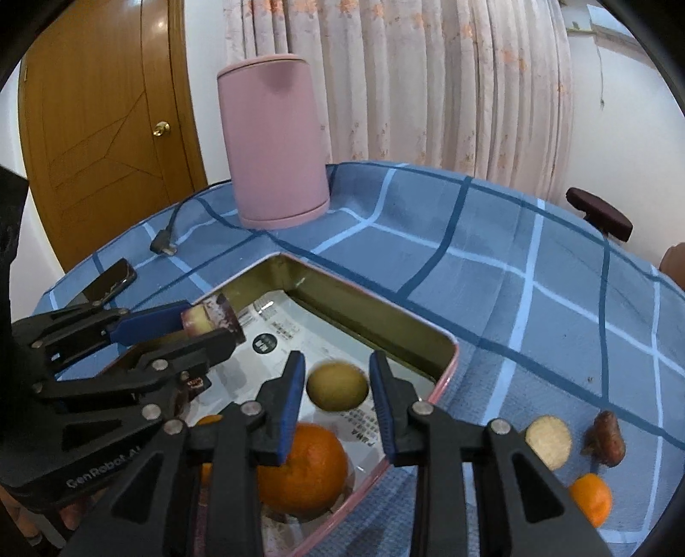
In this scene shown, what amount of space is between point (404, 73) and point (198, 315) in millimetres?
1203

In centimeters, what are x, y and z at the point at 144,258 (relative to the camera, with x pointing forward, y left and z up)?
(30.0, 27.2, 5.0)

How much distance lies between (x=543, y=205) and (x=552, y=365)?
0.683ft

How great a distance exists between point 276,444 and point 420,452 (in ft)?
0.138

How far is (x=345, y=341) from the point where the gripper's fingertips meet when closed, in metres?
0.054

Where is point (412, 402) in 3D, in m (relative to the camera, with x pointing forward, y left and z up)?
(0.082, -0.027, -0.037)

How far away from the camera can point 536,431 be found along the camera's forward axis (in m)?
0.091

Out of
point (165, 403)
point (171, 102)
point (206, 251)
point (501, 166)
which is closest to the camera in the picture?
point (165, 403)

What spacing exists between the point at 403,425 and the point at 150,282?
30.7 cm

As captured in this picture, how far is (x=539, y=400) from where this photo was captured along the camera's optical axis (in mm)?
126

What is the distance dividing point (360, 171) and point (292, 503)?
39.0 cm

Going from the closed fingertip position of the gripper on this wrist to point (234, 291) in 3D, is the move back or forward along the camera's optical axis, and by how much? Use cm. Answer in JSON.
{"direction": "forward", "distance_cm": 5.1}

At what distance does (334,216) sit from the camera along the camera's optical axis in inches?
13.14

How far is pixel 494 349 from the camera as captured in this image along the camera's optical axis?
16.4 centimetres

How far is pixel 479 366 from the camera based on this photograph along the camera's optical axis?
0.513 ft

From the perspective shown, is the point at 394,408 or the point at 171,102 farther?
the point at 171,102

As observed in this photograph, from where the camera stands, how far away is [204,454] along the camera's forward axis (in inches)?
2.40

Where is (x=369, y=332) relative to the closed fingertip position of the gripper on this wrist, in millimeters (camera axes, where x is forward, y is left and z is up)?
(48, -22, 10)

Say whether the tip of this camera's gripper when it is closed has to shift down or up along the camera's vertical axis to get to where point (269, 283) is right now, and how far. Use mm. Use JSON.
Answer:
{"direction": "up", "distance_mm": 44}

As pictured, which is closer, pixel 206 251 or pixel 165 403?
pixel 165 403

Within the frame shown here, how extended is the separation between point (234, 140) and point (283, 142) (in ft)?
0.210

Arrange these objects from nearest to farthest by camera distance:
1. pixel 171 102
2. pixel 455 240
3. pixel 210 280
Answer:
pixel 210 280, pixel 455 240, pixel 171 102

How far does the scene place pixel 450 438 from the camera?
6.1 cm

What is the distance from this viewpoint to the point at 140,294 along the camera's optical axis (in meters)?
0.240

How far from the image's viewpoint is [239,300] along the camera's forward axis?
188mm

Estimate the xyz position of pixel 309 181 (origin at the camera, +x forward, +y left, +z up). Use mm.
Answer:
(314, 32, 143)

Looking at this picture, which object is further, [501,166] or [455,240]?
[501,166]
